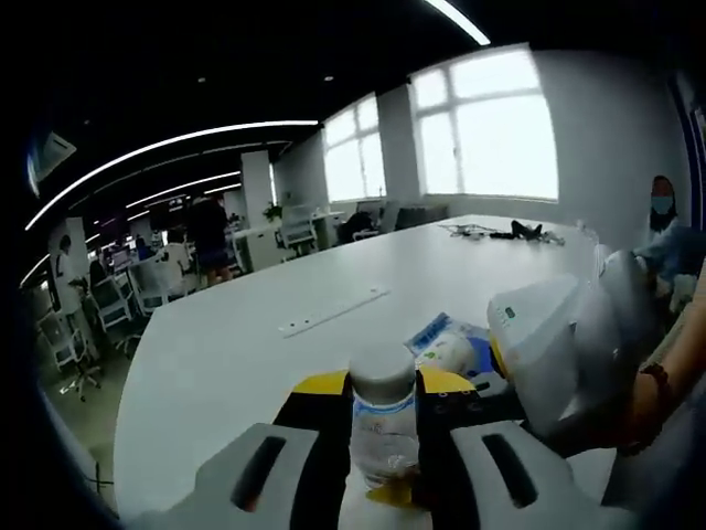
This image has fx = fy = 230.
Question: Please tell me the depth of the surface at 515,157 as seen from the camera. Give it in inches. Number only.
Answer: 72.6

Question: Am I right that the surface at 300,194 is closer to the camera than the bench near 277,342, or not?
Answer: No

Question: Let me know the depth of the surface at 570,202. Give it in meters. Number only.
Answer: 1.533

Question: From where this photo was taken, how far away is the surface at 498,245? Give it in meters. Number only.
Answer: 0.914

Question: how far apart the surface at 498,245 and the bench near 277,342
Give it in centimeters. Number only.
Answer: 91.1

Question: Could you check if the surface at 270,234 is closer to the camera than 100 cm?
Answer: No

